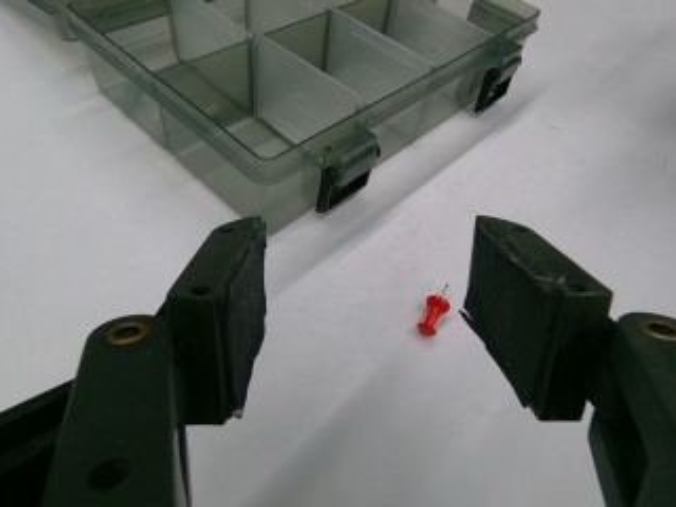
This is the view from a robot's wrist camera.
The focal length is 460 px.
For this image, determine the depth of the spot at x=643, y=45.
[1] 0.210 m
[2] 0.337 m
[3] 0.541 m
2
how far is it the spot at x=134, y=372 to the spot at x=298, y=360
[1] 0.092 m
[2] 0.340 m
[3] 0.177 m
1
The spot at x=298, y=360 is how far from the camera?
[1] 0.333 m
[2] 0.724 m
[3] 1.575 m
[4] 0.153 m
4
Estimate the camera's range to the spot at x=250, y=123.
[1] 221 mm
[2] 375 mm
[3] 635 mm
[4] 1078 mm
1
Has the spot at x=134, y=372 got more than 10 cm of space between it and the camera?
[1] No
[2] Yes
1
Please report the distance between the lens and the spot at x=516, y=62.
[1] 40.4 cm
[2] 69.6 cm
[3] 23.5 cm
3
